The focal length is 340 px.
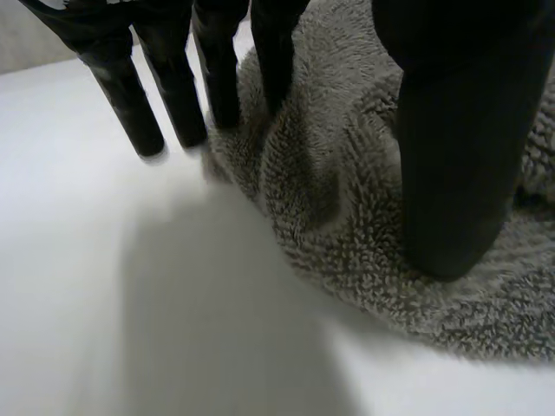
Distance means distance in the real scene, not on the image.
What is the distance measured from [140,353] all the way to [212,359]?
0.05 meters

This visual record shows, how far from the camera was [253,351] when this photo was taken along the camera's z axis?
23.8 centimetres

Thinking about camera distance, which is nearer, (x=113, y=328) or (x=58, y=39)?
(x=113, y=328)

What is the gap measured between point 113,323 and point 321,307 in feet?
0.51

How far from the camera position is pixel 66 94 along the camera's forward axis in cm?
48.4

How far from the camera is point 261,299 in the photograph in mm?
263

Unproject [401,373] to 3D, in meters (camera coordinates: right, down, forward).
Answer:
(0.084, 0.110, 0.228)

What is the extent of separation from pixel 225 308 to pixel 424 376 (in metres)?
0.15

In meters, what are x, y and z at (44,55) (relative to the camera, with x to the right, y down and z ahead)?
(-0.410, -0.272, 0.591)

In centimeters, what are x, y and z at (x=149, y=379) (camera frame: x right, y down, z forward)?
(-8.6, 11.3, 22.6)

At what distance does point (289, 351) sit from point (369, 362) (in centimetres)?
5.6

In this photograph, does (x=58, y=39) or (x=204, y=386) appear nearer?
(x=204, y=386)

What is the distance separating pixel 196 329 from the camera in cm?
24.8

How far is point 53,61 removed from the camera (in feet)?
1.95

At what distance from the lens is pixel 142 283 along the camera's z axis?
0.890ft

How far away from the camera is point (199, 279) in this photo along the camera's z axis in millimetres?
274

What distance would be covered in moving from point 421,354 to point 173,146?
1.038 feet

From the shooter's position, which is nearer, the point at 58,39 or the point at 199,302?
the point at 199,302

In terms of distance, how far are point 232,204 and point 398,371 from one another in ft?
0.64

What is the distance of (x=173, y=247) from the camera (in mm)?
294

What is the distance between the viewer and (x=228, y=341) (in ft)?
0.80
